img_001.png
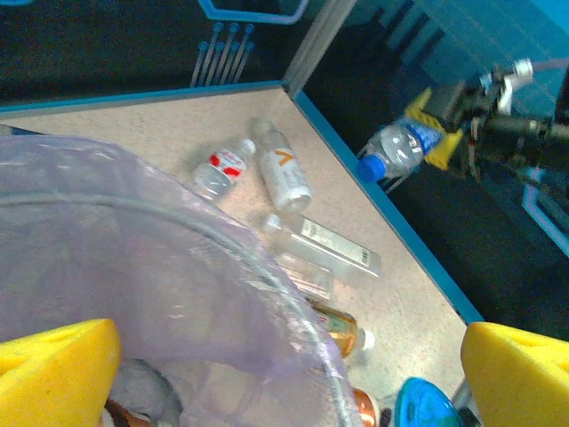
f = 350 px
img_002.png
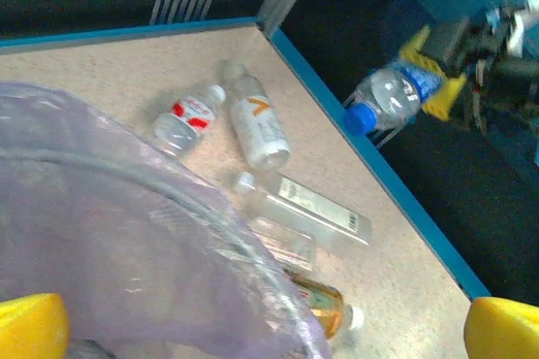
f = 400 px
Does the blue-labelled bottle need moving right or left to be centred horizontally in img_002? Left
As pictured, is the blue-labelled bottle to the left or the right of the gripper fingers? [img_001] Right
